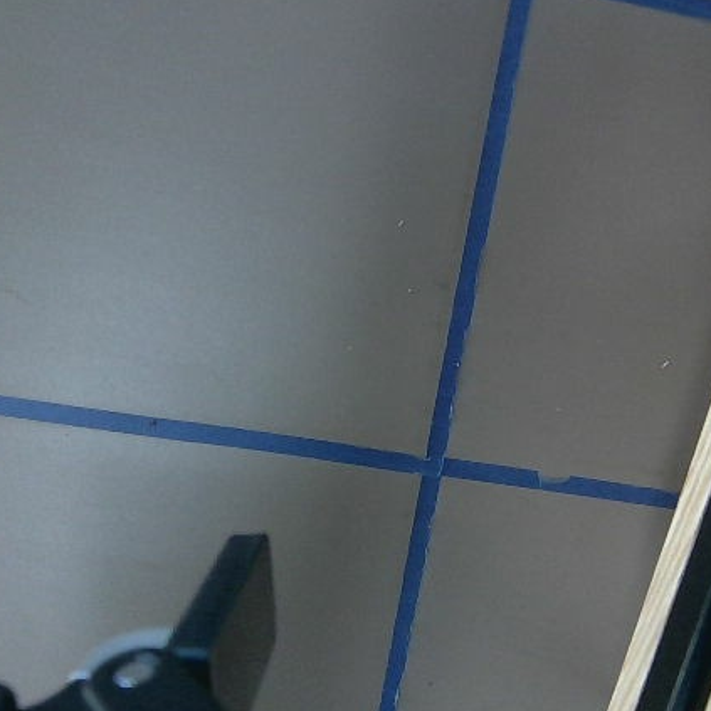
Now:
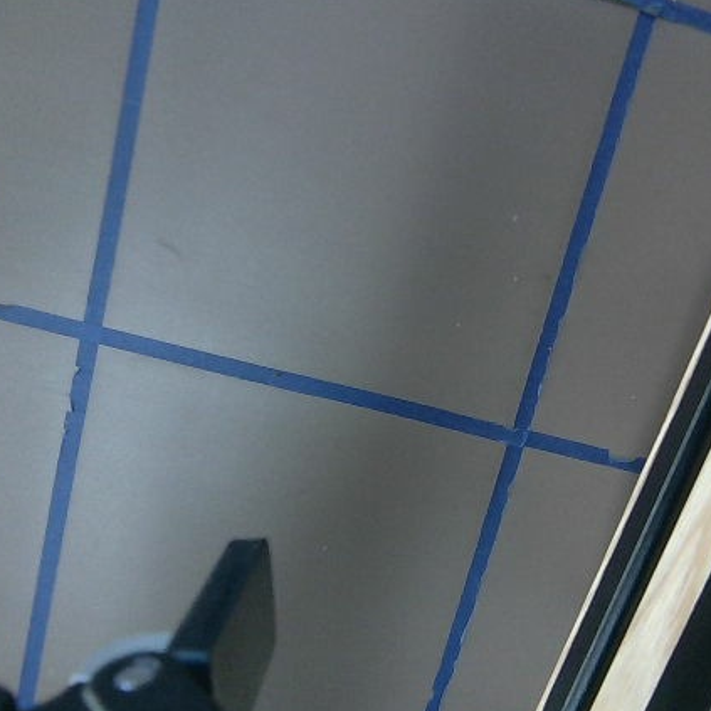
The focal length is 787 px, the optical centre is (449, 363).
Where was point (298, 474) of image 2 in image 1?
[192, 532]
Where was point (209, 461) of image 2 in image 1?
[89, 527]
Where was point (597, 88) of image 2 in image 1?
[475, 69]
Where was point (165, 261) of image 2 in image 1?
[11, 309]
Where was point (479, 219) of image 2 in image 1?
[361, 228]
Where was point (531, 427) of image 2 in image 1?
[447, 454]
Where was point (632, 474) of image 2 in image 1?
[567, 496]
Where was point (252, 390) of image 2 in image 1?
[128, 444]
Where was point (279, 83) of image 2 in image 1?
[115, 97]
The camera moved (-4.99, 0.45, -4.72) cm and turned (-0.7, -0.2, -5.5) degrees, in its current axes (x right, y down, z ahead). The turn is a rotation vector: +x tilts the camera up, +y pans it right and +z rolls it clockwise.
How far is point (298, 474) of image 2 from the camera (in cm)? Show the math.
Same point in image 1: (192, 532)
Lens distortion: small
Corrected for the turn = (192, 532) rotated by (0.7, 0.2, 5.5) degrees = (181, 497)
Shift in x = 181 - 298 = -117 px
Pixels from centre = 181 - 449 = -268 px
Depth = (focal length · move right - pixels from centre · move ahead) / shift = (787 · (-4.99) - (-268) · (-4.72)) / (-117) = (-3927.13 - 1264.96) / (-117) = -5192.09 / (-117) = 44.4 cm
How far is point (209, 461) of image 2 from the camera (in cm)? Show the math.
Same point in image 1: (89, 527)
Lens distortion: small
Corrected for the turn = (89, 527) rotated by (0.7, 0.2, 5.5) degrees = (80, 482)
Shift in x = 80 - 209 = -129 px
Pixels from centre = 80 - 449 = -369 px
Depth = (focal length · move right - pixels from centre · move ahead) / shift = (787 · (-4.99) - (-369) · (-4.72)) / (-129) = (-3927.13 - 1741.68) / (-129) = -5668.81 / (-129) = 43.9 cm
